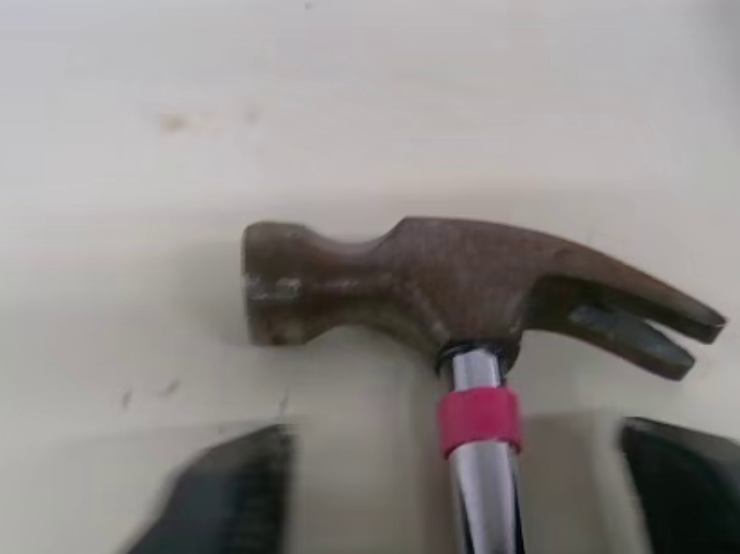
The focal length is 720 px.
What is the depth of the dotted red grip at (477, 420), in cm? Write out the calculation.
Real size ≈ 1.1 cm
Opposite edges: (438, 425), (519, 416)
Apparent size = sqrt((519 - 438)^2 + (425 - 416)^2) = 81 px
Depth = focal length * real size / apparent size = 720 * 1.1 / 81 = 9.8 cm
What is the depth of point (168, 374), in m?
0.110
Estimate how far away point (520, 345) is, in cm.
11.5
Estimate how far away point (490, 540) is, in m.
0.092
